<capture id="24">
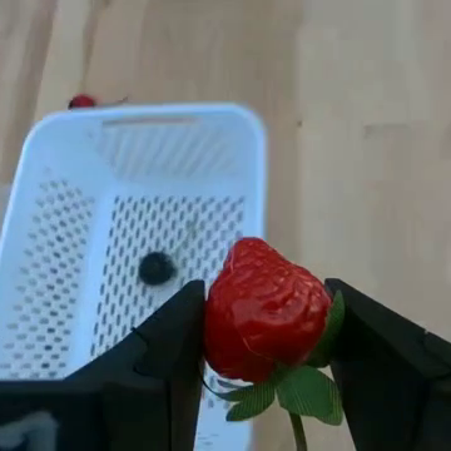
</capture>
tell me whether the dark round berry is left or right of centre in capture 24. left
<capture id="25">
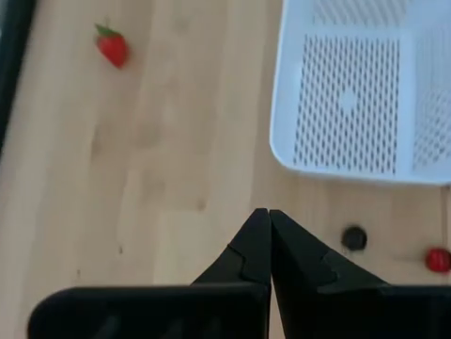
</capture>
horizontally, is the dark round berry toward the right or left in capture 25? right
